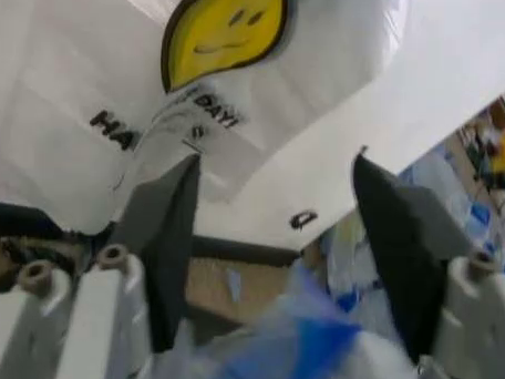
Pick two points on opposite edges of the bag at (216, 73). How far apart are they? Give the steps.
Physical size ≈ 31.0 cm
Edges: (20, 73), (378, 73)
Size in the image = 378 − 20 = 358 px
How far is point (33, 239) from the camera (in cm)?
49.5
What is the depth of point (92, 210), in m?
0.317
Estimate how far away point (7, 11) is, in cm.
27.9
